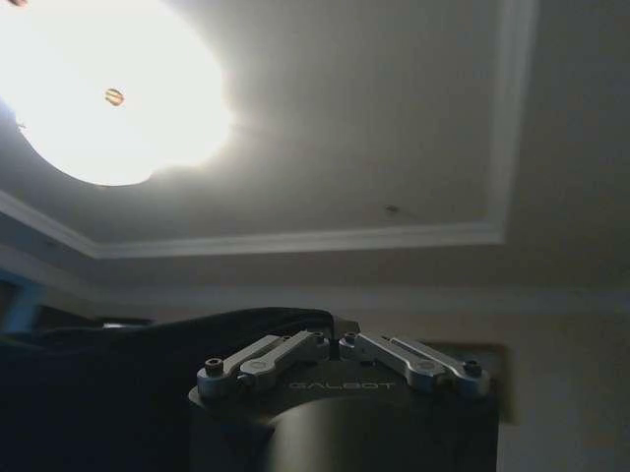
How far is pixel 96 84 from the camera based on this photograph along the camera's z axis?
4.435 feet

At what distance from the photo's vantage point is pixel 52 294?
3.669 metres

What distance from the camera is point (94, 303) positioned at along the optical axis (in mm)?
3987

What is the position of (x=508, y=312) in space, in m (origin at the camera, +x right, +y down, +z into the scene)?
(1.423, 0.534, 2.765)

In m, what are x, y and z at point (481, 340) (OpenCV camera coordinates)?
(1.223, 0.735, 2.749)

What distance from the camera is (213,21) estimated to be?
4.491ft

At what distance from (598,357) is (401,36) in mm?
2385

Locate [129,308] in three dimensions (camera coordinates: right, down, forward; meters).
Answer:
(-1.841, 0.710, 3.884)

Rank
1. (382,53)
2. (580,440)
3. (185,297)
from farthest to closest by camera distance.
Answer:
(185,297)
(580,440)
(382,53)

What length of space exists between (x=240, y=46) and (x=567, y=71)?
1160mm

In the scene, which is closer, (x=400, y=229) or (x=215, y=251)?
(x=400, y=229)

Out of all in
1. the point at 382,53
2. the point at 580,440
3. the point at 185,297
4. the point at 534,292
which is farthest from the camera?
the point at 185,297

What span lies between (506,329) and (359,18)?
7.650ft

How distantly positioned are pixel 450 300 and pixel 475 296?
0.185 metres

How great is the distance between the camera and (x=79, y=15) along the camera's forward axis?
1226mm

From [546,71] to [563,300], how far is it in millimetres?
1920

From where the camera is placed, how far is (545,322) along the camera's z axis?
264.4cm

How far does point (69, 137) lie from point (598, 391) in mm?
3136

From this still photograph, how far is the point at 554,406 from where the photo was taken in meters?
2.407

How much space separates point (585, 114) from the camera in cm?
143.8

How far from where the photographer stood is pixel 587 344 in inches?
98.46

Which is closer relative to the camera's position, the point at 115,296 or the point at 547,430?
the point at 547,430

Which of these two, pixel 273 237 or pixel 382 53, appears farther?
pixel 273 237
